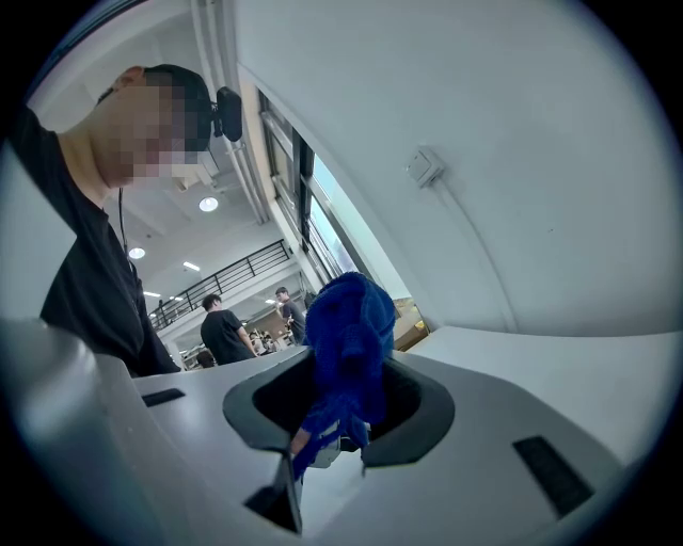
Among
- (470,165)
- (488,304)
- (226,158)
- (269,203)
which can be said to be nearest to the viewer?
(470,165)

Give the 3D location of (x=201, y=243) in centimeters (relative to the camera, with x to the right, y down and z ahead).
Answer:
(-482.4, -89.6, 445.6)

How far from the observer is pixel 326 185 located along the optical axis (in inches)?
64.83

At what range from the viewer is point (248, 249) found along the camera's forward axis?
192.38 inches

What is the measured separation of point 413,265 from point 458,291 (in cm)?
19.4

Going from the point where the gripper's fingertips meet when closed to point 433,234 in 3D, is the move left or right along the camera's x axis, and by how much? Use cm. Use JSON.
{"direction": "right", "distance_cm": 30.1}

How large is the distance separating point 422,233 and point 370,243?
95.7 centimetres

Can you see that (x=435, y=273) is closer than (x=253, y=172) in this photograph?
Yes

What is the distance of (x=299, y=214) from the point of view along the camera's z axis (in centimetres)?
263.1

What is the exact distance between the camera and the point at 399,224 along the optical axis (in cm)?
57.6

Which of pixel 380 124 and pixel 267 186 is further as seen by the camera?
pixel 267 186

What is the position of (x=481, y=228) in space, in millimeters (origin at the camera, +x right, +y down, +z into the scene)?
(350, -103, 321)

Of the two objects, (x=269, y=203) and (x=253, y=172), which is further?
(x=269, y=203)

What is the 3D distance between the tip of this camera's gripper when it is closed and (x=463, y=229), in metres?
0.457

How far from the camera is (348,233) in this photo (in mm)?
1705

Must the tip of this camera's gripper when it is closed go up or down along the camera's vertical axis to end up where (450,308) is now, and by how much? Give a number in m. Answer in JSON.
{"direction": "down", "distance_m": 0.092}

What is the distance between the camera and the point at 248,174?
332.0cm

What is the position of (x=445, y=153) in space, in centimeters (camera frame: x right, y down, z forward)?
(25.6, -28.9, 30.4)

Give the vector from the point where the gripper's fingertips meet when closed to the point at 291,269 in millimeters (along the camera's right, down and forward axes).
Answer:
(-1564, -67, 4835)

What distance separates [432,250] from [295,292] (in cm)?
501.1

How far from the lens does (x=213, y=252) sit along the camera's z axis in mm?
4577

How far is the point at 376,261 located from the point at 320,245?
1.318 metres

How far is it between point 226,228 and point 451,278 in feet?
20.363

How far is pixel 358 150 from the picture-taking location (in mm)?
549

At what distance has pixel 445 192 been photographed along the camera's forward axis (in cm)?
36.5

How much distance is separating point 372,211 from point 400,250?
20.0cm

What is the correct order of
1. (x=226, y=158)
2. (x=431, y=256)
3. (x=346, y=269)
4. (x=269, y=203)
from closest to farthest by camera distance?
(x=431, y=256) → (x=346, y=269) → (x=226, y=158) → (x=269, y=203)
